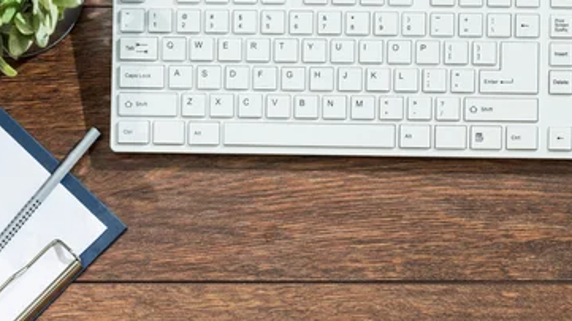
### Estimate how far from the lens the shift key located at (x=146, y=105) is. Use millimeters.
Somewhere near 932 mm.

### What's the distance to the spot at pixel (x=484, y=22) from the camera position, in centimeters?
It's about 94.0 cm away.

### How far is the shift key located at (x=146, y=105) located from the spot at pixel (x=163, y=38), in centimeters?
They're about 4.7 cm apart.

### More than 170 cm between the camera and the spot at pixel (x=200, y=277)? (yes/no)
No

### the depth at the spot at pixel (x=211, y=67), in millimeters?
Close to 935 mm.

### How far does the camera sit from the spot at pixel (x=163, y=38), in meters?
About 0.931 m from the camera.

